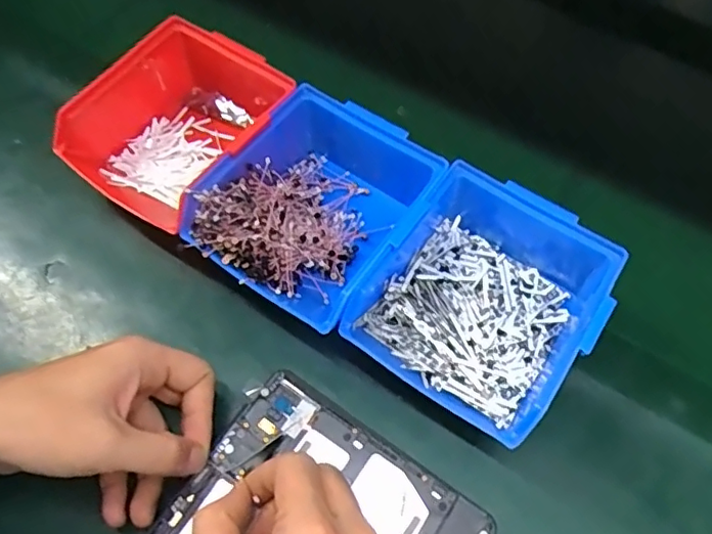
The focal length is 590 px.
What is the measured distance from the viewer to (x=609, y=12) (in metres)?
1.424

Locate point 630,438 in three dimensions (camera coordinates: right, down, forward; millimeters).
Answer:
(169, 106, 363)

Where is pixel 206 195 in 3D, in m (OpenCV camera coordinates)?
(-0.094, -0.045, 0.370)

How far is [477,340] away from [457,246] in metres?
0.070

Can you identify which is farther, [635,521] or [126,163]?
[126,163]

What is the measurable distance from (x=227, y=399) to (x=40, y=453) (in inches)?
4.49

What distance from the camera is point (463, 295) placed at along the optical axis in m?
0.385

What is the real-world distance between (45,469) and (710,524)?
363 mm

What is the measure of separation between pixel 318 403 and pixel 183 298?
0.128 meters

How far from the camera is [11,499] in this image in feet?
1.127

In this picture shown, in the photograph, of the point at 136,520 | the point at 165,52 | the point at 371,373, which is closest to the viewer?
the point at 136,520

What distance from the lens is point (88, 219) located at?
42.6 centimetres

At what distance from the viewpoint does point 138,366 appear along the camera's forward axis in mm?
320

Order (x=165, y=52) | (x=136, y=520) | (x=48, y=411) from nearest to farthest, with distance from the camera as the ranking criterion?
(x=48, y=411) → (x=136, y=520) → (x=165, y=52)

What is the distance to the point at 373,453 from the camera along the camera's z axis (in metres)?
0.338

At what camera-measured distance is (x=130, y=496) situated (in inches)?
12.97

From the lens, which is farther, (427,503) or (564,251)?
(564,251)

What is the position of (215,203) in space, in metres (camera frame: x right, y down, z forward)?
(-0.089, -0.040, 0.371)

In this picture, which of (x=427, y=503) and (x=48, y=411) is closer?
(x=48, y=411)

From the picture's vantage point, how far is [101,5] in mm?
631

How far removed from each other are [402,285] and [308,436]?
11.1 centimetres

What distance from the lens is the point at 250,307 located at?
406 mm

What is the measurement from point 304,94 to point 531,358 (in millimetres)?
229
